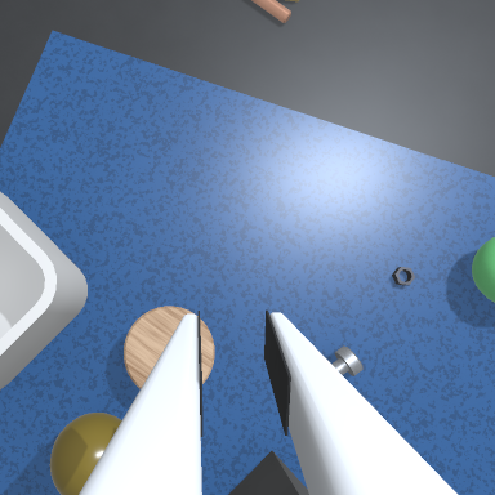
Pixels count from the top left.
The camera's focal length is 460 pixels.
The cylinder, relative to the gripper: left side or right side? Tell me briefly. Left!
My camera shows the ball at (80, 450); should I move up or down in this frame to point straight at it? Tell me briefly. Down.
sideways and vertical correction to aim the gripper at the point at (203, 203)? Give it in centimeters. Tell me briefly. Roughly 0.5 cm left and 0.2 cm up.
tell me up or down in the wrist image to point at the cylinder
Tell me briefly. Head down to aim at the cylinder.
